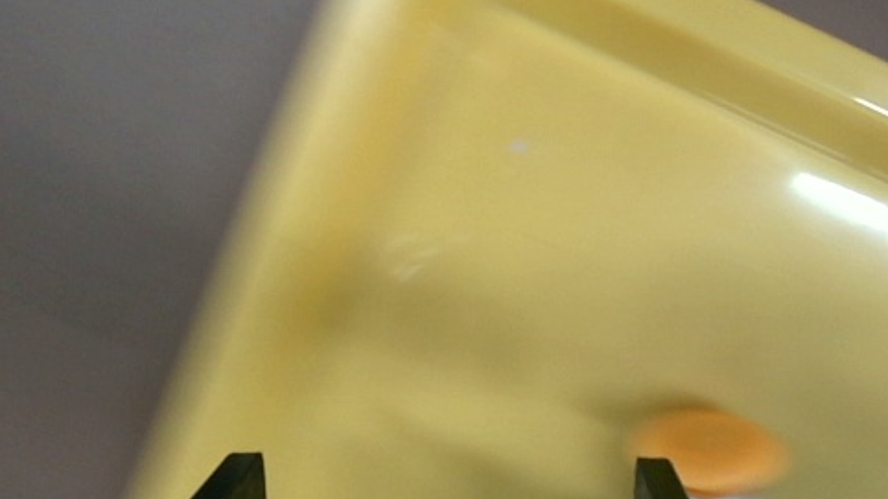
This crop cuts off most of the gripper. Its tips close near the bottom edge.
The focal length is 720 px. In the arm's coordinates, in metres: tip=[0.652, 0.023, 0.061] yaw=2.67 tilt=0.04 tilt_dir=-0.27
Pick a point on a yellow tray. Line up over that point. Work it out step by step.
Yellow tray: pixel (573, 194)
Spot straight below the gripper: (473, 388)
Gap right in the picture ≈ 0.031 m
Gap up in the picture ≈ 0.061 m
Picture right, in the arm's axes = (cos(yaw), sin(yaw)) = (cos(2.67), sin(2.67)) = (-0.891, 0.454)
Picture up, in the arm's axes = (-sin(yaw), cos(yaw)) = (-0.454, -0.891)
Move = gap right × picture right + gap up × picture up = 0.031 × (-0.891, 0.454) + 0.061 × (-0.454, -0.891) = (-0.055, -0.040) m
New position = tip + move = (0.652, 0.023) + (-0.055, -0.040) = (0.597, -0.017) m
Length of the move = √((-0.055)² + (-0.040)²) = 0.068 m
Lined up to begin with (within 0.02 m)? 0.068 ≥ 0.02, so no
